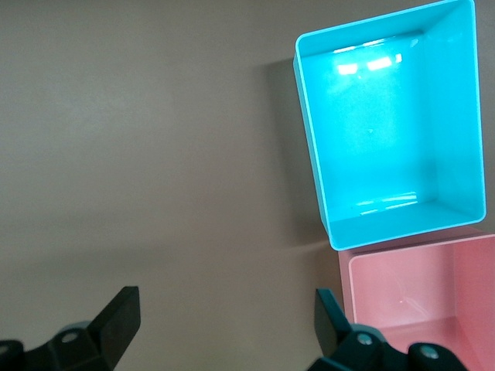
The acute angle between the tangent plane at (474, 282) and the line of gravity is 3°.
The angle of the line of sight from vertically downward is 11°.
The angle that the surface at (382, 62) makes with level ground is 0°.
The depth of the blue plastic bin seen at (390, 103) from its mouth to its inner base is 3.9 in.
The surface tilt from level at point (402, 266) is 1°.
